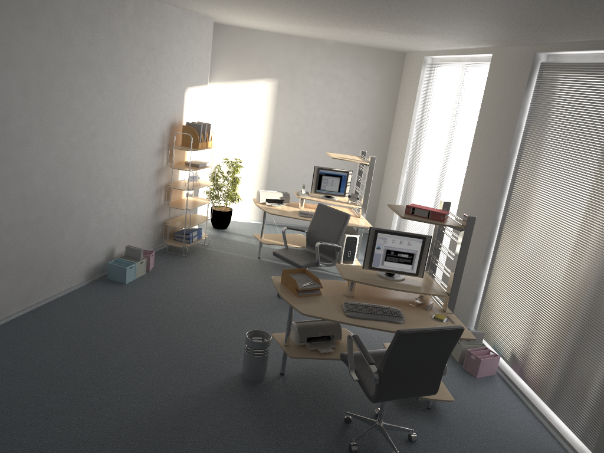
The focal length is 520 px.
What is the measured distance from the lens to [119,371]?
13.6 ft

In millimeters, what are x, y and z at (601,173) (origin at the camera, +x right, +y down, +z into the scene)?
(2280, -407, 3985)

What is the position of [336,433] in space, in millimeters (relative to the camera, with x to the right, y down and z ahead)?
(250, 1498, 3789)

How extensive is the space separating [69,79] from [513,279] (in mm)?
4533

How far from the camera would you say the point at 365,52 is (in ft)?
26.7

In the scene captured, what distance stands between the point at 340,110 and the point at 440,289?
15.4ft

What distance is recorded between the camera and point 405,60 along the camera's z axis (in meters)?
8.25

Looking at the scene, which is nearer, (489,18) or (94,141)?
(489,18)

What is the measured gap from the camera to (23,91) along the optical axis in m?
4.31

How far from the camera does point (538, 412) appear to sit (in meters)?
4.35

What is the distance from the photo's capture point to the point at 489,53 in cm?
568

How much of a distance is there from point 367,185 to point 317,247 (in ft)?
5.51

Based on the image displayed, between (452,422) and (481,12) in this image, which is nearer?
(481,12)

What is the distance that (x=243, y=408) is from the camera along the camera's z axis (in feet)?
12.8

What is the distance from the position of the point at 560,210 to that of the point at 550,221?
0.48ft

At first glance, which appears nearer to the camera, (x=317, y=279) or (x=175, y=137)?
(x=317, y=279)

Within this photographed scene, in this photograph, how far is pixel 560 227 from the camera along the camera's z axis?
173 inches

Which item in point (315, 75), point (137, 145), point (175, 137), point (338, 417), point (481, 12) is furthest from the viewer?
point (315, 75)

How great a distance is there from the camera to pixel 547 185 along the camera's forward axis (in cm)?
462

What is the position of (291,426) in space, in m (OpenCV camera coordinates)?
(-0.08, 1.45, 3.79)

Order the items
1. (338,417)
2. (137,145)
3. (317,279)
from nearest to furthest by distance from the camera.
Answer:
(338,417) → (317,279) → (137,145)

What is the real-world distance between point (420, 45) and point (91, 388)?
530 cm

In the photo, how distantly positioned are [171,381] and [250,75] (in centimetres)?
525
